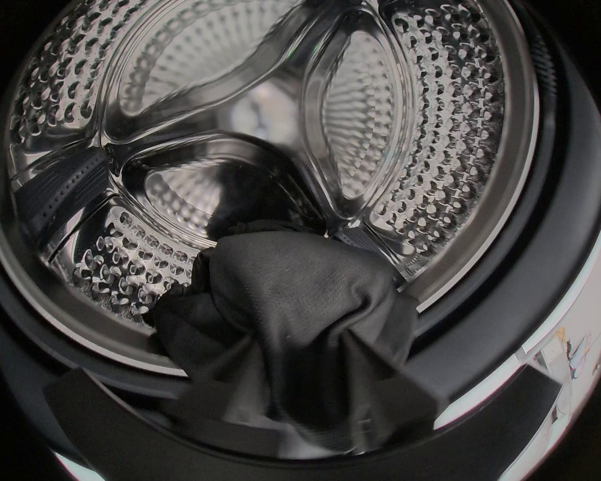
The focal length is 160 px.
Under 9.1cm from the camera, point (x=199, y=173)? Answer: no
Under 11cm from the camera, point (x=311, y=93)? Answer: no
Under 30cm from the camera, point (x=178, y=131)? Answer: yes
